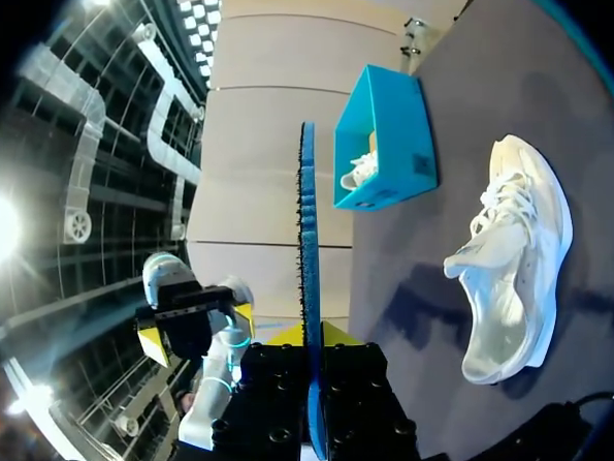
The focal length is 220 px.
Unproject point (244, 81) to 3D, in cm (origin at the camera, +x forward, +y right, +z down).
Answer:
(157.6, -57.8, -135.8)

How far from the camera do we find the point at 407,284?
48.4cm

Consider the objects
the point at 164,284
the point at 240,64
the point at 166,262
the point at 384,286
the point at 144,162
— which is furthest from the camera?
the point at 144,162

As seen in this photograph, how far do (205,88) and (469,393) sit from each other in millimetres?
7344

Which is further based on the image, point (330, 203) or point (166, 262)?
point (330, 203)

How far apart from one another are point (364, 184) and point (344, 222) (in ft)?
4.387

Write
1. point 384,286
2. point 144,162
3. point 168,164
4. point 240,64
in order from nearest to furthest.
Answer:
1. point 384,286
2. point 240,64
3. point 144,162
4. point 168,164

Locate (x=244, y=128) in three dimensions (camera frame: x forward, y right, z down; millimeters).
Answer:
(1723, -559, -903)

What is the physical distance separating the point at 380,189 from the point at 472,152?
0.220 m

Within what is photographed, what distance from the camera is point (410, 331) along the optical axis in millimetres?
437

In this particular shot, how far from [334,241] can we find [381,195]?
1259 millimetres

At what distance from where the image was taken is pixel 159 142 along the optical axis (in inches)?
172.32

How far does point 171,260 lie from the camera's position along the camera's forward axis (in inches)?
12.40

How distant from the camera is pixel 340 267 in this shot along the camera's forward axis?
1769mm

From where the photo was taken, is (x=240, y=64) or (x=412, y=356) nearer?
(x=412, y=356)

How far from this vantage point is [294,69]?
1.567m

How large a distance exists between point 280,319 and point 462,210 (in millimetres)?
1922

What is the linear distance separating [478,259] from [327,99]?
198.4 cm

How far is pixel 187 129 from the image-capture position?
5.379 m

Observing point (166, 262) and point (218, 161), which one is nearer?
point (166, 262)

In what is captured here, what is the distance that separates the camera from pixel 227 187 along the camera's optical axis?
1774 millimetres

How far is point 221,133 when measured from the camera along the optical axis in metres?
1.717

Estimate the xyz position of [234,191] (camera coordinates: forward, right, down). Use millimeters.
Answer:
(1769, -616, -334)
